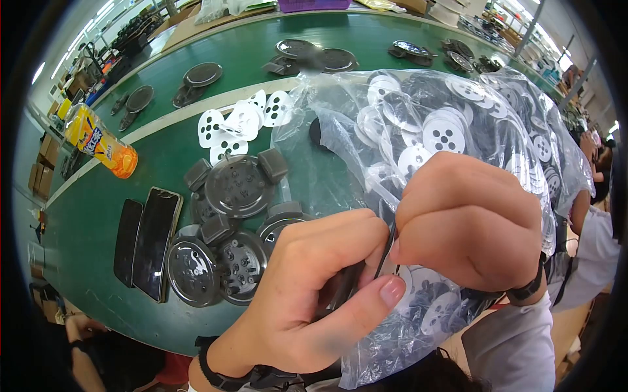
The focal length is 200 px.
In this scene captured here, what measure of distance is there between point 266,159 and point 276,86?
16.7 centimetres

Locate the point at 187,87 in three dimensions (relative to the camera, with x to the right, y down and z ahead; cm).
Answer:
(-28.0, -22.2, 31.4)

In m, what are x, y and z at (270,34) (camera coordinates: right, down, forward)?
(-0.195, -0.621, 0.594)

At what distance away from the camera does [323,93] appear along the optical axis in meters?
0.262

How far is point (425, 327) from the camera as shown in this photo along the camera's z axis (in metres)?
0.175

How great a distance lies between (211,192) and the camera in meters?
0.222

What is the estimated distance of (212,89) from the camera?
1.128 feet

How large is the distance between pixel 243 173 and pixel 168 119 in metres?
0.241

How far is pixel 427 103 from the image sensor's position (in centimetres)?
25.0

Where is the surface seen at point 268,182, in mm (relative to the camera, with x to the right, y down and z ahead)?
(-64, -13, 245)

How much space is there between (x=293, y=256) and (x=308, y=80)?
26.0cm

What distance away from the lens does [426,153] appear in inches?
9.01

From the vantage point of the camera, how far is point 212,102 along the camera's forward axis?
0.307 metres

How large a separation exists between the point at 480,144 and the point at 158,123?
0.571 metres

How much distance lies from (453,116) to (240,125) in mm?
319

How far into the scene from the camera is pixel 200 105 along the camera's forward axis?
30.6cm

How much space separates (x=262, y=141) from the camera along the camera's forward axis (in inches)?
10.95
